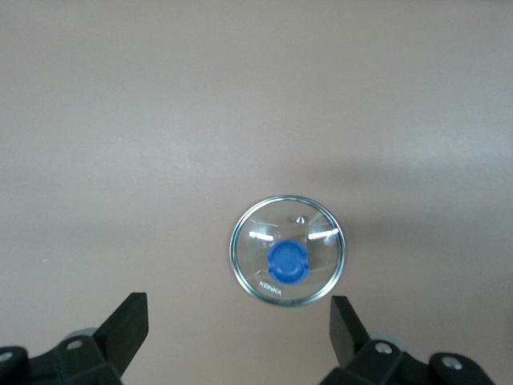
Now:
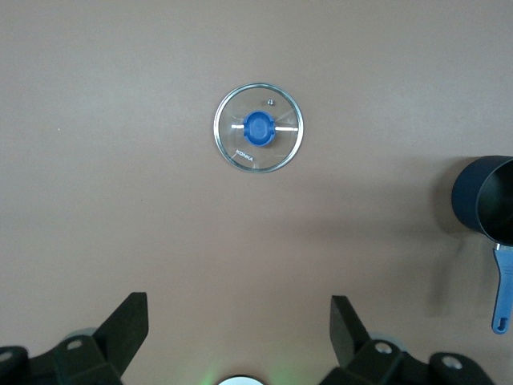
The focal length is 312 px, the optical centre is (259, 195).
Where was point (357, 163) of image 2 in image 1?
[420, 290]
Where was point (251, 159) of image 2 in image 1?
[279, 292]
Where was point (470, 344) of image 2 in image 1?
out of view
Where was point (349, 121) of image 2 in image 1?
[405, 237]
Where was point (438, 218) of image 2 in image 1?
out of view
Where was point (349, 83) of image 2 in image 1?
[404, 189]
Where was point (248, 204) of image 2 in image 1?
[277, 344]
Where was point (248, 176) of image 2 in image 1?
[275, 309]
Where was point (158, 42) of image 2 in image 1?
[159, 152]
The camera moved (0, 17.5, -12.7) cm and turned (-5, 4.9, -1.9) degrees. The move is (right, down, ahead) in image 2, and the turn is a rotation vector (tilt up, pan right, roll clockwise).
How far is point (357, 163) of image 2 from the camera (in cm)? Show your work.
Same point in image 1: (420, 290)
Lens distortion: small
Corrected for the turn = (420, 290) rotated by (5, -4.9, 1.9) degrees = (382, 262)
Shift in y = 262 - 163 = 99 px
Pixels from centre = 262 - 195 = 67 px
Depth = (focal length * move down - pixels from centre * move ahead) / shift = (312 * 17.5 - 67 * (-12.7)) / 99 = (5460 - (-850.9)) / 99 = 6310.9 / 99 = 63.7 cm
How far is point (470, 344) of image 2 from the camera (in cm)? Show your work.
Same point in image 1: out of view, so can't triangulate
Estimated depth ~ 70.6 cm
